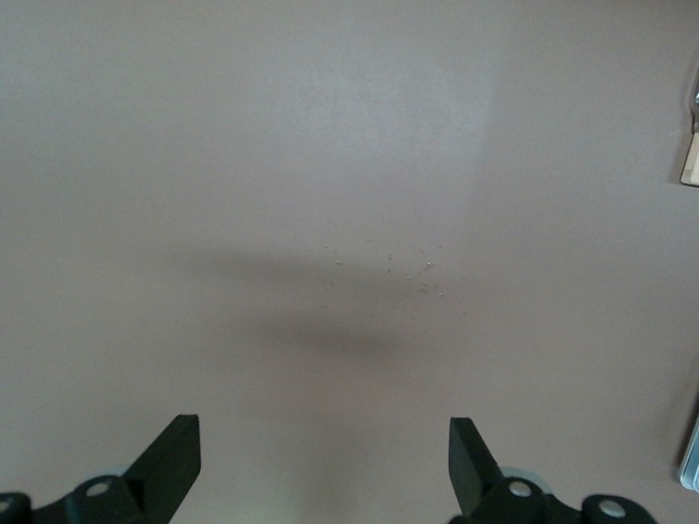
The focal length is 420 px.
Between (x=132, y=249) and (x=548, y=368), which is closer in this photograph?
(x=132, y=249)

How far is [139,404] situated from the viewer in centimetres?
57.1

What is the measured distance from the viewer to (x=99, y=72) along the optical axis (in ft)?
1.577

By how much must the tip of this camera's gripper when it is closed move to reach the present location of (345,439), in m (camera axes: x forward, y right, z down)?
(0.421, 0.000, 0.177)

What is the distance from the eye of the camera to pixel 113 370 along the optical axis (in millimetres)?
560

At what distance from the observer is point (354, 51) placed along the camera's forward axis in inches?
18.82

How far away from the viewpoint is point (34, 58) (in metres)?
0.477

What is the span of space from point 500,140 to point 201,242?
0.384 metres

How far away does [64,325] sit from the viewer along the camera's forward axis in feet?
1.794

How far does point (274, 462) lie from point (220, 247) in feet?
1.022

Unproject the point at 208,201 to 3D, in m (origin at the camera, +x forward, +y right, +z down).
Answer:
(0.513, -0.176, -0.079)

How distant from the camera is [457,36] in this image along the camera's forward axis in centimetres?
47.6

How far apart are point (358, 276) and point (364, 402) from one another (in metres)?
0.175

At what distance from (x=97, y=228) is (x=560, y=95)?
0.579 m

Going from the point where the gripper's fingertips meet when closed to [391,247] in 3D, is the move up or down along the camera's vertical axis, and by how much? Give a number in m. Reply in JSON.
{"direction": "up", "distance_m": 0.086}

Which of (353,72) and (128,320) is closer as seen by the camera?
(353,72)

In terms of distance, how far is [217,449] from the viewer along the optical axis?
0.587 meters

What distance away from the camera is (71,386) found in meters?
0.565

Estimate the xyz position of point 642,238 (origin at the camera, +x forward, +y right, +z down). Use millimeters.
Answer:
(528, 365, -35)

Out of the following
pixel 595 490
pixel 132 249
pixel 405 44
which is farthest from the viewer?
pixel 595 490

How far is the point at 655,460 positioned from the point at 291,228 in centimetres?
60.4

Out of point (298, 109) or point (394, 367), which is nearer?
point (298, 109)

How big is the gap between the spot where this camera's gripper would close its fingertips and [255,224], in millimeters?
389

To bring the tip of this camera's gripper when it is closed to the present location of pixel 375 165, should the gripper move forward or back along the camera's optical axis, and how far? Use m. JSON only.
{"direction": "forward", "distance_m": 0.342}

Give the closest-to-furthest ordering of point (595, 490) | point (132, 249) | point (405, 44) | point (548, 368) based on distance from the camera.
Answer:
point (405, 44)
point (132, 249)
point (548, 368)
point (595, 490)

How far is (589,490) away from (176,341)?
61.8 centimetres

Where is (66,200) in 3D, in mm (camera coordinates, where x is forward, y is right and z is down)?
(512, -350, -81)
